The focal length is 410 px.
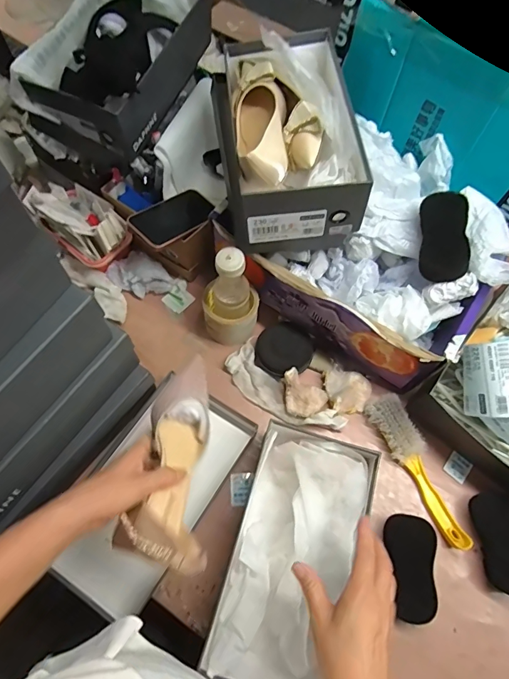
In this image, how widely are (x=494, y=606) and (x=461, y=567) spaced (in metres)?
0.06

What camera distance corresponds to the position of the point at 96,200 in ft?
2.30

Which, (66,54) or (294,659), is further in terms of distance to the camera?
(66,54)

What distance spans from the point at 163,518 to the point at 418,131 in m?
0.64

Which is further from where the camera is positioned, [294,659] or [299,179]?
[299,179]

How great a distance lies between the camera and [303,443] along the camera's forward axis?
578mm

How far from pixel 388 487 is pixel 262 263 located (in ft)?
1.27

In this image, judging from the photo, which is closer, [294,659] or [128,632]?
[128,632]

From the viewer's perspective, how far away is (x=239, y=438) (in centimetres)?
59.4

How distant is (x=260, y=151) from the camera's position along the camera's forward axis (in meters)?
0.47

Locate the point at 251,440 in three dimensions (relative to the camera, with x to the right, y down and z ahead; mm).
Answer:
(-5, 154, 626)

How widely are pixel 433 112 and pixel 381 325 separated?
31.4 centimetres

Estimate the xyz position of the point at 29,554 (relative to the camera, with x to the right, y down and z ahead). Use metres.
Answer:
(-0.199, 0.190, 0.362)

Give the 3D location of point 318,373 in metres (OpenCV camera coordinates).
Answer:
(0.108, 0.057, 0.686)

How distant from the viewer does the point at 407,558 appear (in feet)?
1.80

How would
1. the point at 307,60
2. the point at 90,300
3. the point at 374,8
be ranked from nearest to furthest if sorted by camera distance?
the point at 90,300, the point at 374,8, the point at 307,60

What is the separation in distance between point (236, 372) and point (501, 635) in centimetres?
50.9

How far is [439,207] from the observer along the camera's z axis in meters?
0.57

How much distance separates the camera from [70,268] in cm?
73.1

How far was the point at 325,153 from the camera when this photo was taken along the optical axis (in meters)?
0.53

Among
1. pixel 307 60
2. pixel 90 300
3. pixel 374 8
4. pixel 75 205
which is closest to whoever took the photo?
pixel 90 300

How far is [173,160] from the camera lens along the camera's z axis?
0.67 metres

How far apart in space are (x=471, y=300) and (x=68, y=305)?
519 mm
